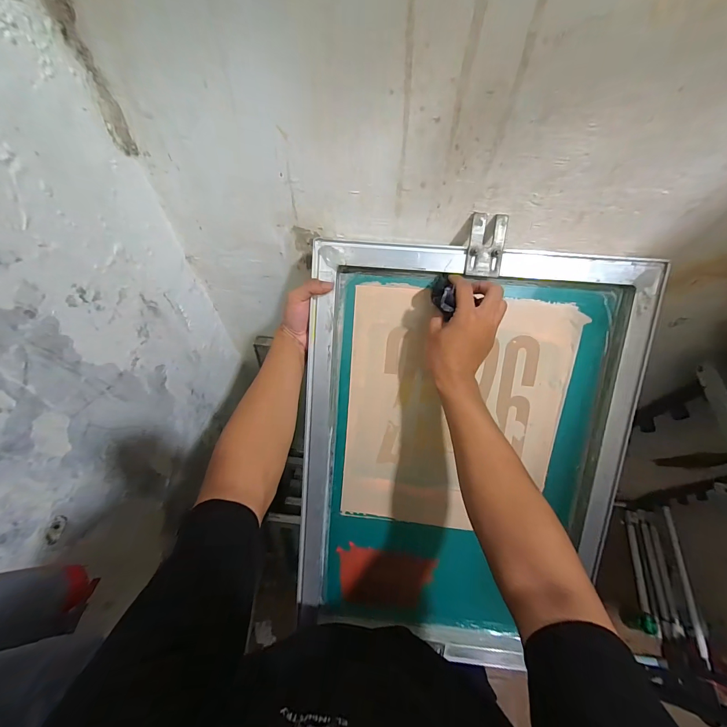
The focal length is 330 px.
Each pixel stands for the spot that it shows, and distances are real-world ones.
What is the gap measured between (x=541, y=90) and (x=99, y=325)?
0.55 meters

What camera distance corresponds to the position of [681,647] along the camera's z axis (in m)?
1.12

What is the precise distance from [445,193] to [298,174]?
7.49 inches

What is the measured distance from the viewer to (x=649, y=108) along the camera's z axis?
32.3cm

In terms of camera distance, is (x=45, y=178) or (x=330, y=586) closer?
(x=45, y=178)

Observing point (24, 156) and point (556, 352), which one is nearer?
point (24, 156)

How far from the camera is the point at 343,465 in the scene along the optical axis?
54.1cm

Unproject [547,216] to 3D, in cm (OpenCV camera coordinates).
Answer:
(23.5, -18.8, 42.5)

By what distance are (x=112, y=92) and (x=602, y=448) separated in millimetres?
773

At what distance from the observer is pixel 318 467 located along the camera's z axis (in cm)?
53.0

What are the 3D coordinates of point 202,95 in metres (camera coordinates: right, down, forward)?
(-0.177, -0.295, 0.367)

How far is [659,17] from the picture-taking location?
0.896 feet

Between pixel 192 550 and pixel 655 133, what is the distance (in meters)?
0.66

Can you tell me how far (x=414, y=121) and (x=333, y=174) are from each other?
11.3 centimetres

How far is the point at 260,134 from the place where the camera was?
396 mm

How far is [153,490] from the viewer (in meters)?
0.54

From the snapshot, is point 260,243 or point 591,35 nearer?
point 591,35

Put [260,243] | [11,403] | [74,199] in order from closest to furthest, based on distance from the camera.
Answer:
[11,403] < [74,199] < [260,243]

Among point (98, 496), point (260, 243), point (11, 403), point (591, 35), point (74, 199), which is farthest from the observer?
point (260, 243)

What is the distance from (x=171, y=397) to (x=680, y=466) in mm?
1335

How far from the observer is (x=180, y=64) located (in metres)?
0.34

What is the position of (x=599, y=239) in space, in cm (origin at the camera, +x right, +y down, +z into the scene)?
(31.8, -16.7, 44.9)

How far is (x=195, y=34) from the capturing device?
0.32 m
